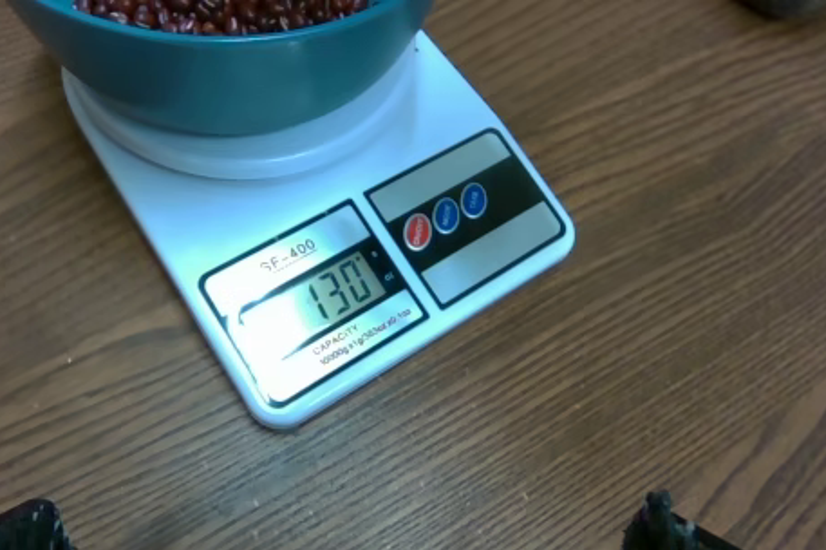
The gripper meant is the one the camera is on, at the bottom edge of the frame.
Does the TCP fall short of the white scale located at 315,272 after 90 millimeters along its heading? Reply YES or NO. Answer: YES
How far left/right must the TCP travel to sit in line with the white scale located at 315,272? Answer: 14 millimeters left
